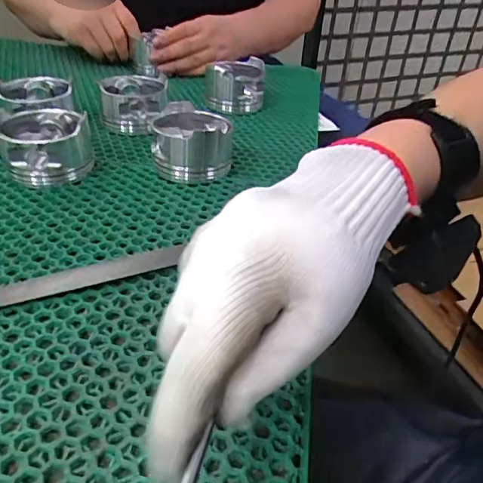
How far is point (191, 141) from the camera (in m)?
0.417
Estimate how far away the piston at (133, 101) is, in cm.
52.5
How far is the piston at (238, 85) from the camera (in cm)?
60.0
